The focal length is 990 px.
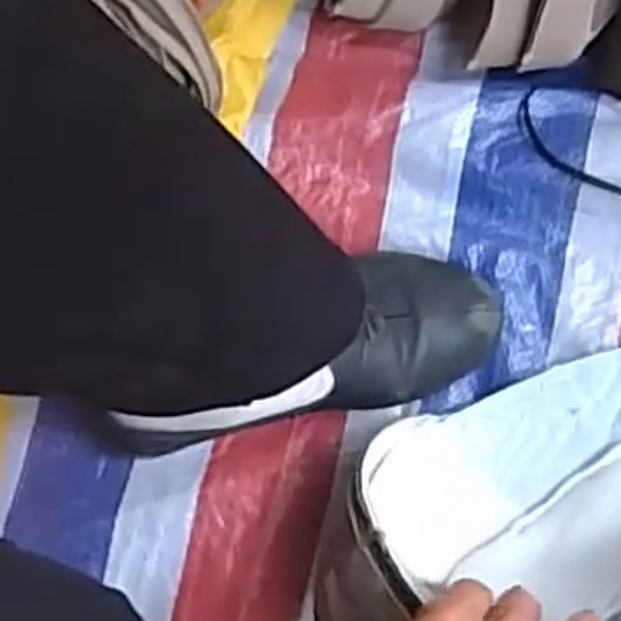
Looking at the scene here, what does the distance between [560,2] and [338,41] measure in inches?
6.15

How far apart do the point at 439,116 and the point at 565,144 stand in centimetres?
8.1

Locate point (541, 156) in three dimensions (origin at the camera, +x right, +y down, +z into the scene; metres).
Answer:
(0.144, -0.096, 0.607)

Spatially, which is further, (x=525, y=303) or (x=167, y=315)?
(x=525, y=303)

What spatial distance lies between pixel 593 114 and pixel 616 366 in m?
0.164

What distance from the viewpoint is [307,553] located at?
598 millimetres

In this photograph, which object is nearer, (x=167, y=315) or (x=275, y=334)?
(x=167, y=315)

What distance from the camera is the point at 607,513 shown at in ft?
1.775

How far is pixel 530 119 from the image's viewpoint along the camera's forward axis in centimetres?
61.6

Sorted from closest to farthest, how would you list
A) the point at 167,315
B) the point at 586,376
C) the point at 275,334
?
1. the point at 167,315
2. the point at 275,334
3. the point at 586,376

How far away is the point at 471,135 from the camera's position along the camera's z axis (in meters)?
0.617

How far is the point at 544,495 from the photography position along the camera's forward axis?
1.846 feet

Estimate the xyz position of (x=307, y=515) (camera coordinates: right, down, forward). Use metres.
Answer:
(-0.002, 0.125, 0.604)

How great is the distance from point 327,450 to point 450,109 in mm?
228

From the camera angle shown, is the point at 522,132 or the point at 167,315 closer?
the point at 167,315

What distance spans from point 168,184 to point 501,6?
0.356 m

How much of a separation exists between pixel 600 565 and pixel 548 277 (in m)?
0.182

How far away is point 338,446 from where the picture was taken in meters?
0.608

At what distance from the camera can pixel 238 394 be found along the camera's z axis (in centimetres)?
45.6

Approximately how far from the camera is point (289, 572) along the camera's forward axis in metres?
0.596

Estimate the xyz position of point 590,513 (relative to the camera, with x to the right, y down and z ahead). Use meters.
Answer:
(0.157, 0.114, 0.546)

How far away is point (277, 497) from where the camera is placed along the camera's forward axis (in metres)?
0.608

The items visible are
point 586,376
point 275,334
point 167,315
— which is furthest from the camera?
point 586,376
